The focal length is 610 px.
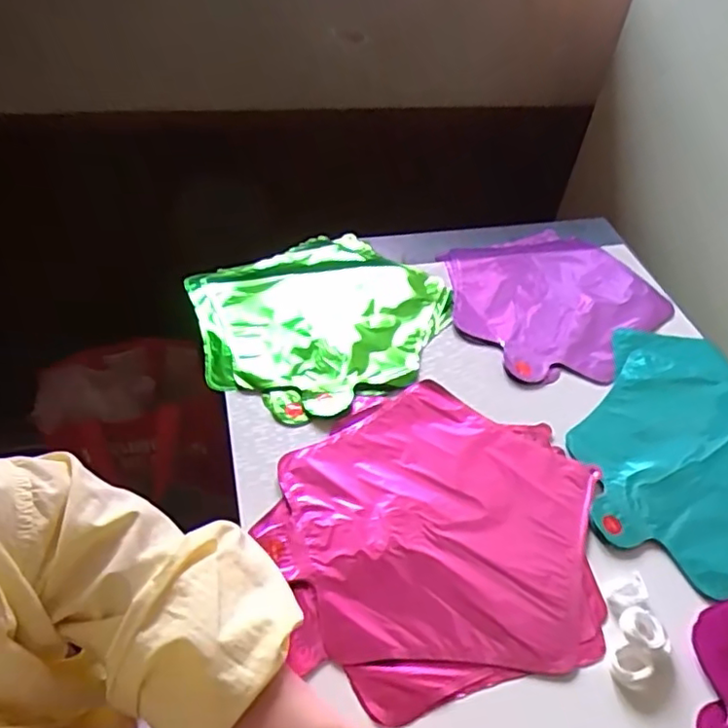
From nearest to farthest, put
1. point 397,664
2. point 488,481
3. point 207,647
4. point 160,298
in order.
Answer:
point 207,647 < point 397,664 < point 488,481 < point 160,298

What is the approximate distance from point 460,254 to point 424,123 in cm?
40.4

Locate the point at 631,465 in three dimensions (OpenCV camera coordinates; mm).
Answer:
(224, 85, 510)

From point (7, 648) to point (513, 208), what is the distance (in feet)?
3.49

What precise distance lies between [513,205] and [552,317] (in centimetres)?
58.4

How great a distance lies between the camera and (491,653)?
15.71 inches

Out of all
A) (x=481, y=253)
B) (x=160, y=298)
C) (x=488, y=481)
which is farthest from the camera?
(x=160, y=298)

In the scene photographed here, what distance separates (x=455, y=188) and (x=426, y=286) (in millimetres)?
534

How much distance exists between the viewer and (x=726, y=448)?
0.53 m

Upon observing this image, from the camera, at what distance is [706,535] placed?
18.40 inches

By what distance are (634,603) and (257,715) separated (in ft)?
0.86

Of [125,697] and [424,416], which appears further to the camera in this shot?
[424,416]

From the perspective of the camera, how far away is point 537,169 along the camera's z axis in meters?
1.11

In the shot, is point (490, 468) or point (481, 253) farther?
point (481, 253)

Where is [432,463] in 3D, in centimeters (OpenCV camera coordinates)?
(5.6, 8.1, 49.7)

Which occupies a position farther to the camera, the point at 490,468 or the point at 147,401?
the point at 147,401

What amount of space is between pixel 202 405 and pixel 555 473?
77.4 cm

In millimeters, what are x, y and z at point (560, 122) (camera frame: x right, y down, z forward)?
(336, -415, 1044)

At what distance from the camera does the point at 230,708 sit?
0.30 meters

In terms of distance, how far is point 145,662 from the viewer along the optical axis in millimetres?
312

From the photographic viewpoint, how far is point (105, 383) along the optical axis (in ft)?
3.65

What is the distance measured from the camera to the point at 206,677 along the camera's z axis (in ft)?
0.99

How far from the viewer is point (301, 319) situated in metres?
0.62
